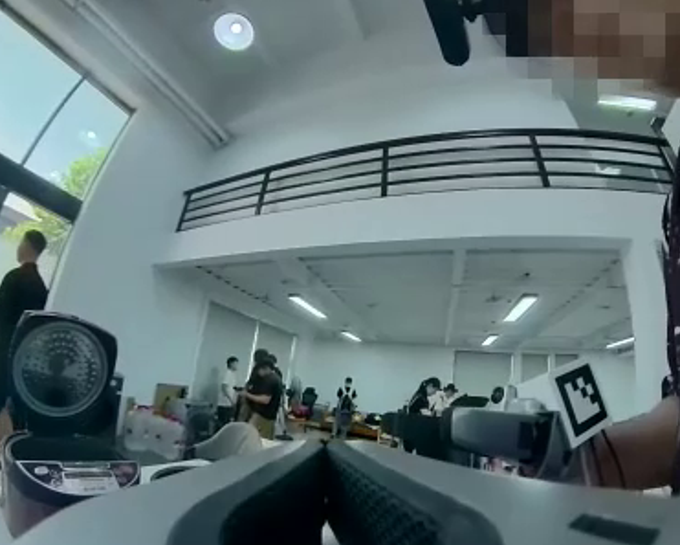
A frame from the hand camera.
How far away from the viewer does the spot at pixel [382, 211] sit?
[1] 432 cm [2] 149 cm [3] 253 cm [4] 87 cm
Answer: 3
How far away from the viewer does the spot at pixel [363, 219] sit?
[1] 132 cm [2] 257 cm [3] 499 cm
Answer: 2
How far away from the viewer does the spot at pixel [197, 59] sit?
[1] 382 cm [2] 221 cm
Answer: 1
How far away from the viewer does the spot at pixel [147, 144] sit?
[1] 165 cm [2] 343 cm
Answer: 2
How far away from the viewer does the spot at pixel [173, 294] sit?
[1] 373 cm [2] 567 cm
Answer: 1
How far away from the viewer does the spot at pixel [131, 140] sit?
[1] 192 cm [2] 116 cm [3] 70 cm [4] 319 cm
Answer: 4
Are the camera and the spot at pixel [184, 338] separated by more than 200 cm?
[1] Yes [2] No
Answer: 1
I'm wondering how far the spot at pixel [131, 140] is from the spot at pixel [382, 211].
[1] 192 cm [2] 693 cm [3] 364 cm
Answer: 3
